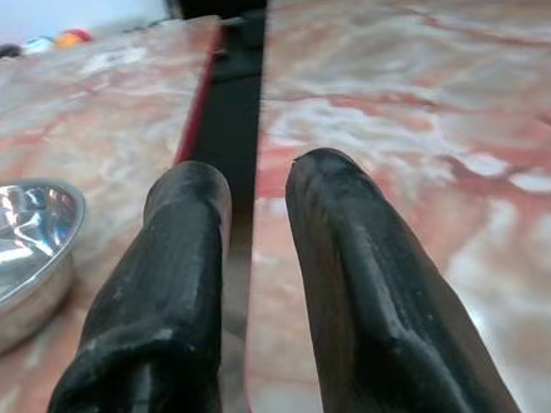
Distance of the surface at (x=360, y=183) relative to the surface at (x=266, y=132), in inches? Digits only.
13.1

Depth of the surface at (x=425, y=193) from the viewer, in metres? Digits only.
0.306

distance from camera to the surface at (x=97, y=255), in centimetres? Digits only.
30.3

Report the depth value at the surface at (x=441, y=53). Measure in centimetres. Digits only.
50.2

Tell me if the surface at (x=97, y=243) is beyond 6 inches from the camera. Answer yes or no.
yes

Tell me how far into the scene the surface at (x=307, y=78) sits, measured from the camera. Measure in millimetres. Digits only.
503

